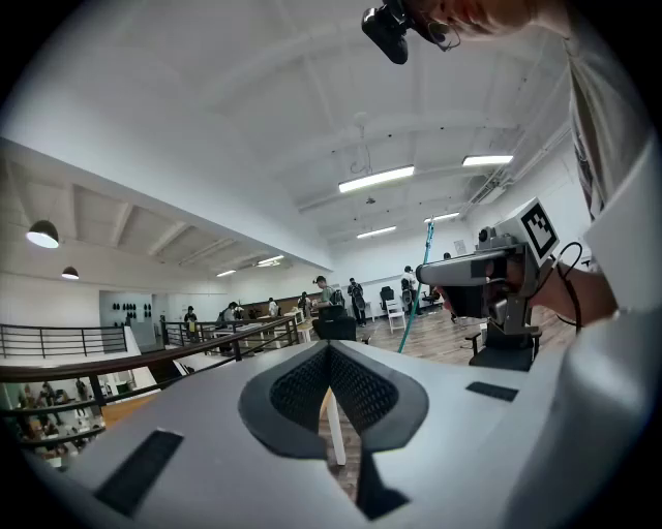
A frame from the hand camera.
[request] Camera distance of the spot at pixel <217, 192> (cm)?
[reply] 147.1 cm
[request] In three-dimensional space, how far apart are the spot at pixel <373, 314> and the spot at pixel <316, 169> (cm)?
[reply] 505.9 cm
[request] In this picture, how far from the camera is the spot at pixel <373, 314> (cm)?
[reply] 559.1 cm
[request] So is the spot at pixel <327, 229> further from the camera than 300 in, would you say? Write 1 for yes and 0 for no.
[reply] 0
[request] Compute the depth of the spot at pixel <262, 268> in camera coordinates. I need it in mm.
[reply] 6101 mm
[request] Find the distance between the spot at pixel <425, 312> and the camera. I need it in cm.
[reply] 486.5 cm
